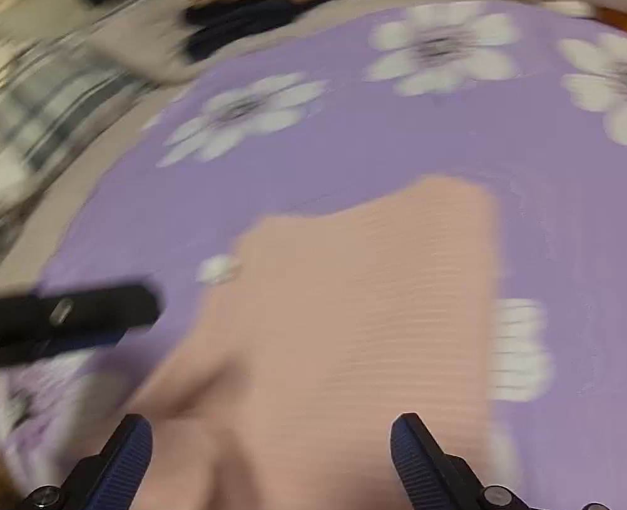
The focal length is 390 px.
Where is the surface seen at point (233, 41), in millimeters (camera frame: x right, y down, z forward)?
(-151, -449, 704)

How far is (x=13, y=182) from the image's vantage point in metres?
0.549

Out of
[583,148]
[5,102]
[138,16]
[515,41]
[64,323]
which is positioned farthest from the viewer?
[138,16]

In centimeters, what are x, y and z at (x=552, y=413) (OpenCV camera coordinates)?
(13.2, 7.8, 16.8)

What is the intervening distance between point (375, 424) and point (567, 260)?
0.595 ft

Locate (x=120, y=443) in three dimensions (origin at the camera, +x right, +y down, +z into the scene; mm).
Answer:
(-49, 47, 81)

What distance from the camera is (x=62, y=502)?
0.189 ft

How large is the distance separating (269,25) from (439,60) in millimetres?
361

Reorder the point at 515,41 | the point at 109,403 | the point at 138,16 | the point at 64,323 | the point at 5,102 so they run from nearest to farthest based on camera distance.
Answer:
the point at 64,323 < the point at 109,403 < the point at 515,41 < the point at 5,102 < the point at 138,16

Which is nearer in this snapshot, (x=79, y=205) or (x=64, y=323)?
(x=64, y=323)

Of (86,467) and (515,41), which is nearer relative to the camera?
(86,467)

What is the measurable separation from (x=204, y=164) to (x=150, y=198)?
81mm

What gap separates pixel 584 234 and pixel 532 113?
19.2cm

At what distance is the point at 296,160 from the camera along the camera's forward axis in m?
0.412

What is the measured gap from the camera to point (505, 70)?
1.403ft

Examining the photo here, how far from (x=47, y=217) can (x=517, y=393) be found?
683 millimetres

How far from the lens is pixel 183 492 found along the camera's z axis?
0.184 meters

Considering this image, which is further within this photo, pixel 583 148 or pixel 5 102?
pixel 5 102

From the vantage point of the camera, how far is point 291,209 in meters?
0.351

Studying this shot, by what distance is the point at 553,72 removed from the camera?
0.393 m

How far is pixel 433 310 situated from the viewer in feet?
0.736

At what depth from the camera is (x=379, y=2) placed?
0.607 m

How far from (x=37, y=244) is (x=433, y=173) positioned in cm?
55.6
